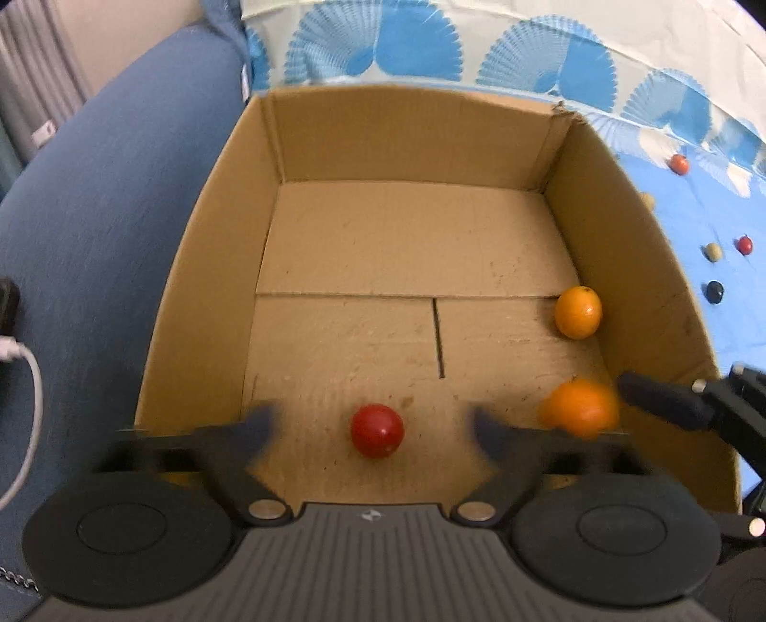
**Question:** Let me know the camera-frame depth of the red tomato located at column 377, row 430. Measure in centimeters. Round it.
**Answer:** 19

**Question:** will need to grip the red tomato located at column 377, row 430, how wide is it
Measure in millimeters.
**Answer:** 31

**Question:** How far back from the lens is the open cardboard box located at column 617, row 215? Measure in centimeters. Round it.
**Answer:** 21

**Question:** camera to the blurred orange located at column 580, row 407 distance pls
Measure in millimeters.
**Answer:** 174

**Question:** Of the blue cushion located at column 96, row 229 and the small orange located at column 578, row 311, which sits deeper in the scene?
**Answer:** small orange

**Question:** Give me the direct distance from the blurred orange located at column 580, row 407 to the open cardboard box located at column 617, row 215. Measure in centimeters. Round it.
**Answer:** 15

